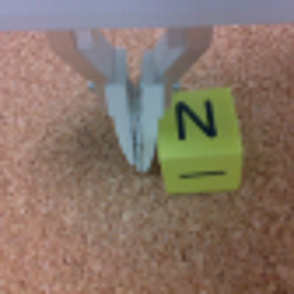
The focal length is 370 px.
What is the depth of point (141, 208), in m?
0.179
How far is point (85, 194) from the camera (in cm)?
18.8
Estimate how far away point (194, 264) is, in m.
0.162
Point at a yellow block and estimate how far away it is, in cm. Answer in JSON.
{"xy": [201, 148], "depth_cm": 15.1}
